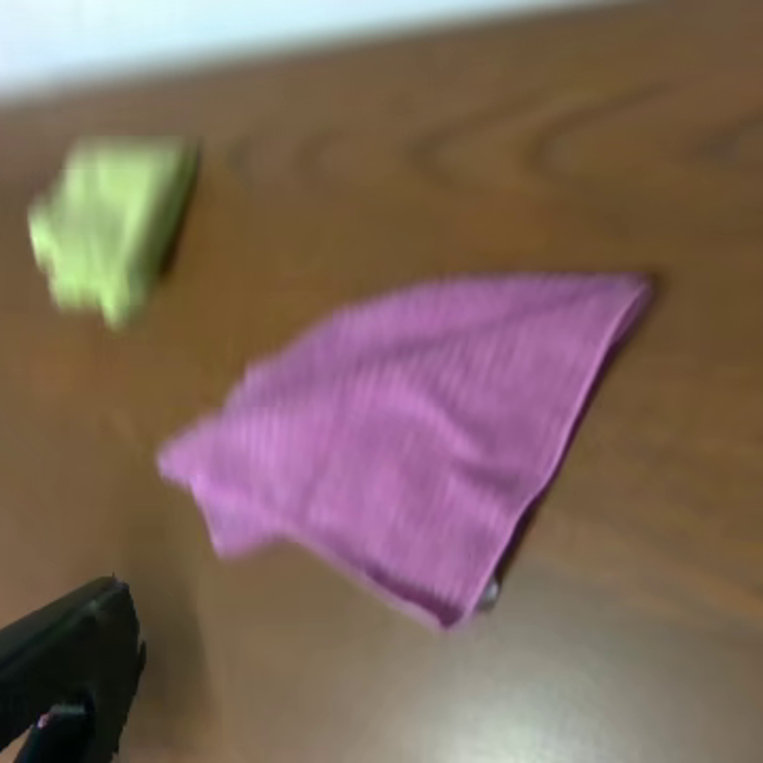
### Work out how far the fleecy cloth at [376, 454] is from the camera's viewpoint.
17.2 inches

### Which way is the fleecy cloth at [376, 454] from the fingertips, left or right, and how far?
left 2.2 inches

